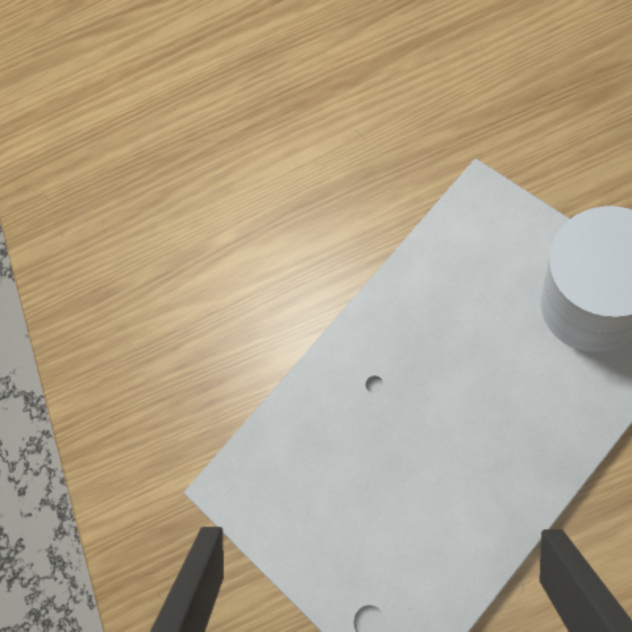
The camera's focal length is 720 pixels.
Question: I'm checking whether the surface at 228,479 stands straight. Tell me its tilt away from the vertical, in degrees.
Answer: 90

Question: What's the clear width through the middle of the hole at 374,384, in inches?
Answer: 0.3

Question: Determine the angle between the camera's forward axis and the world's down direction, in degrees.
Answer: 23

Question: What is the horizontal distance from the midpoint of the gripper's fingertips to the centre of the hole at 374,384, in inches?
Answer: 3.0

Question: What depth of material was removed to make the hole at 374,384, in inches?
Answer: 0.2

